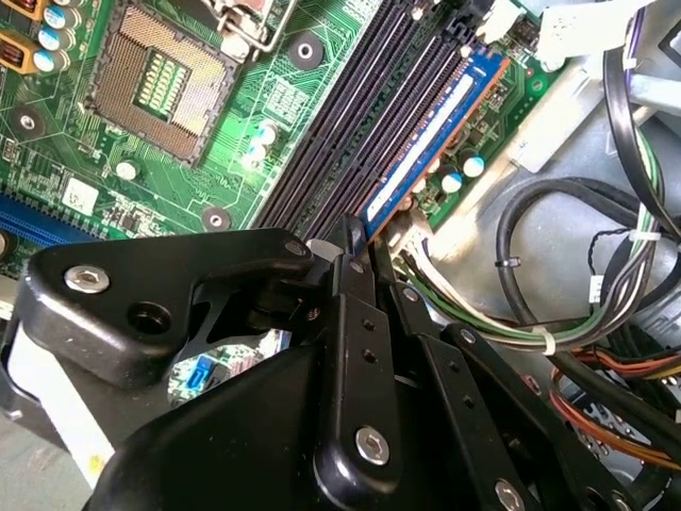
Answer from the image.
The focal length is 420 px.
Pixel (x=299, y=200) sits 6.5 inches from the camera.
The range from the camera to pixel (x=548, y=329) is 5.9 inches.
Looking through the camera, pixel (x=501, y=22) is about 4.9 inches away.
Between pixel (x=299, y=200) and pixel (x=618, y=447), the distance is 6.7 inches.
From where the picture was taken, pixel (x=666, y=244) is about 6.0 inches away.
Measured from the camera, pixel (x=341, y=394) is 2.7 inches away.
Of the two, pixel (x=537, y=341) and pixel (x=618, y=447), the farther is pixel (x=618, y=447).
